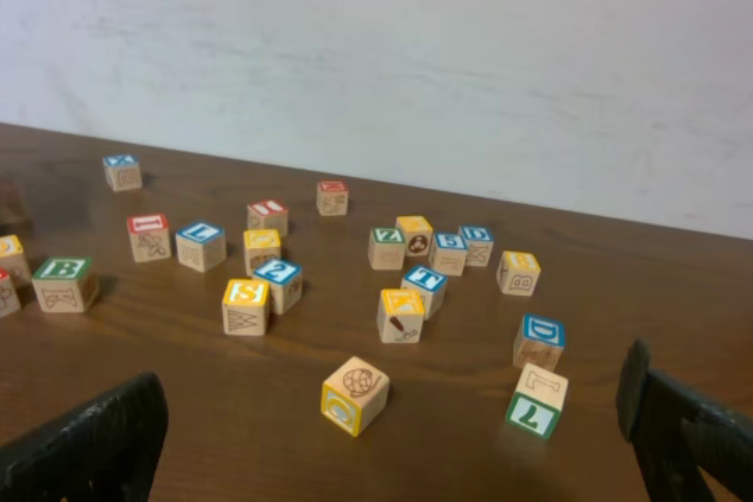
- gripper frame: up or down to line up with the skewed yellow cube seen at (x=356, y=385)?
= down
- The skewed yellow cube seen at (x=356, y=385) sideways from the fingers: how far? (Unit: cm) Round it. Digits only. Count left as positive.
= +2
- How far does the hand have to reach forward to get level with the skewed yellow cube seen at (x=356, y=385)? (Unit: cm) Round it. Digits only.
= 14
